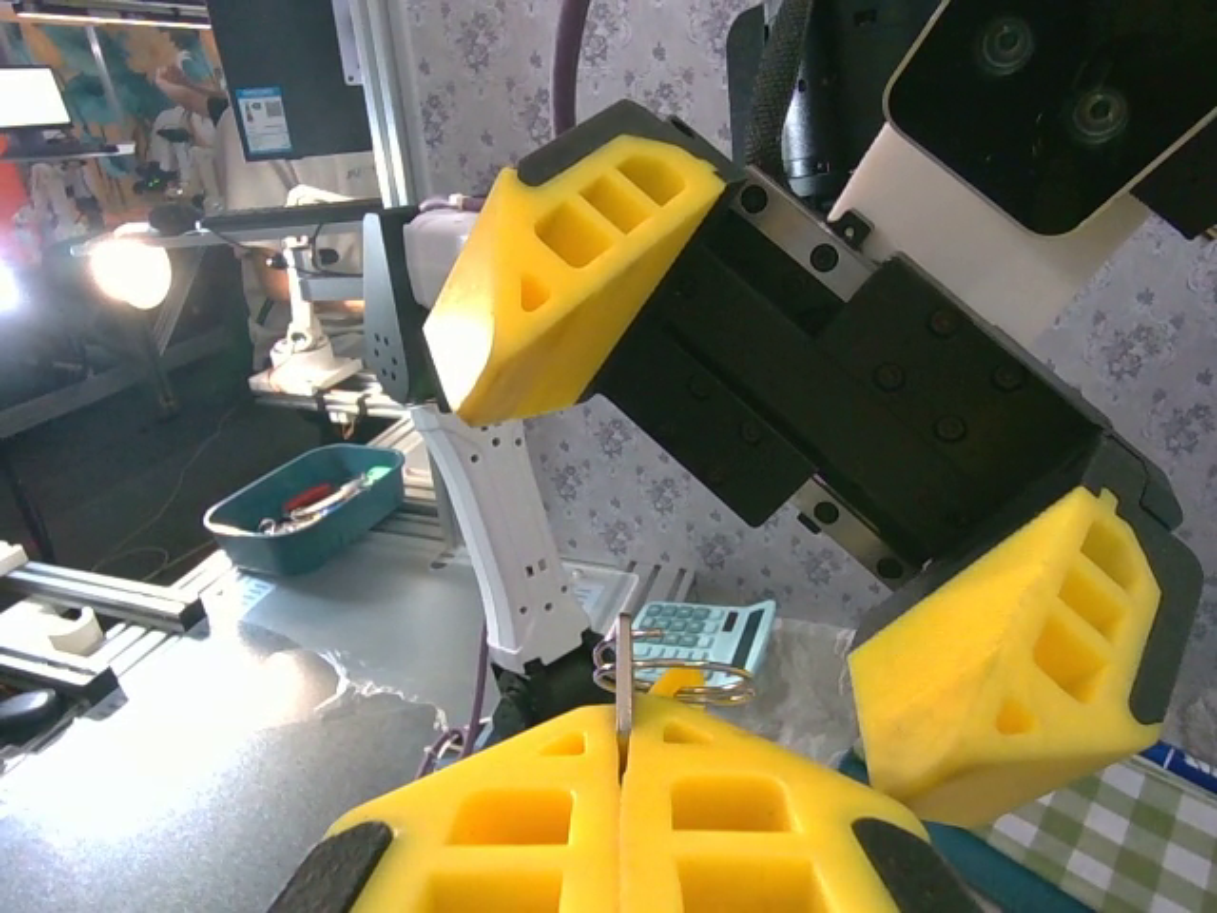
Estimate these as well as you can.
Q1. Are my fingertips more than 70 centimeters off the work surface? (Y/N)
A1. N

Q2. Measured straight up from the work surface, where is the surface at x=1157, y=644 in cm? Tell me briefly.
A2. Its height is 43.9 centimeters.

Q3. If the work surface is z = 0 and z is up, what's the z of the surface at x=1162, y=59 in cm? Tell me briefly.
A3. Its height is 51.8 centimeters.

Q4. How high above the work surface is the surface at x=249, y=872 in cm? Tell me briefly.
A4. Its height is 0.0 centimeters.

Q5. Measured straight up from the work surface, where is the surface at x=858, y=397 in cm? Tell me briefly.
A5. Its height is 45.5 centimeters.

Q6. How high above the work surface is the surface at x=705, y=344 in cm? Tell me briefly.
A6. Its height is 46.3 centimeters.

